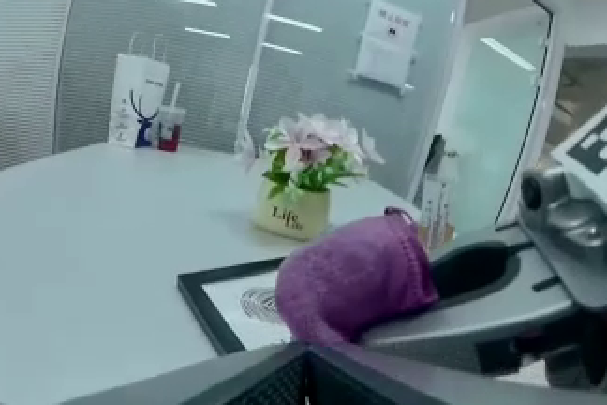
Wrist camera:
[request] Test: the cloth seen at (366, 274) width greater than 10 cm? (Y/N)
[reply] N
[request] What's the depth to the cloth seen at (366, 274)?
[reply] Somewhere near 5.1 in.
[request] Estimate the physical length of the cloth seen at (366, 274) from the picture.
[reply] I make the cloth seen at (366, 274) about 3.0 in.
